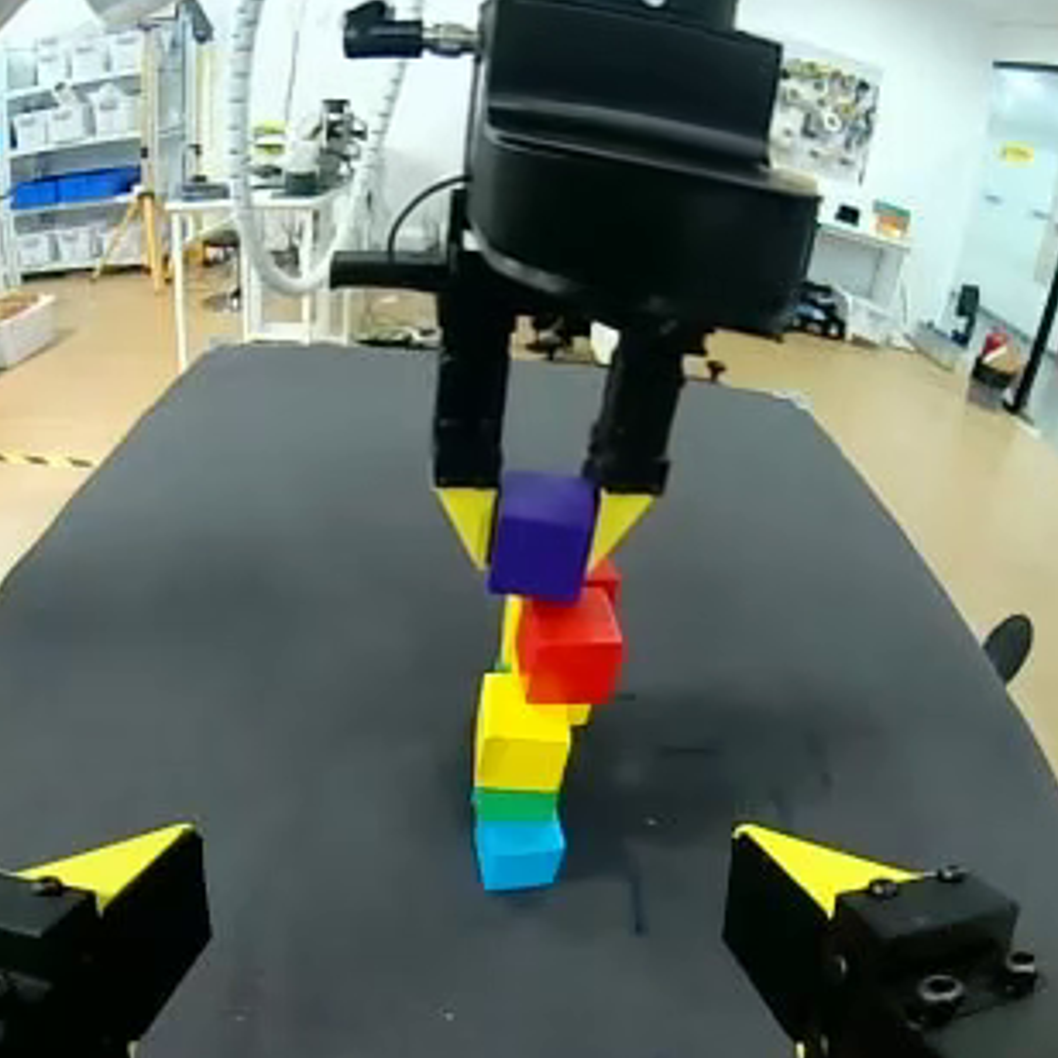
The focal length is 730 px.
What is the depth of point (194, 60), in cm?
314.9
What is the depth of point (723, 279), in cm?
13.3
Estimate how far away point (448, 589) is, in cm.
44.3
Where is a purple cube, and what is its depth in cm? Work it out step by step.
Location: (541, 530)
Edges: (532, 600), (552, 474)
Size in the image = √((552 - 532)² + (600 - 474)²) = 128 px
Actual size ≈ 4.2 cm
Depth = focal length · actual size / size in the image = 730 · 4.2 / 128 = 24.0 cm
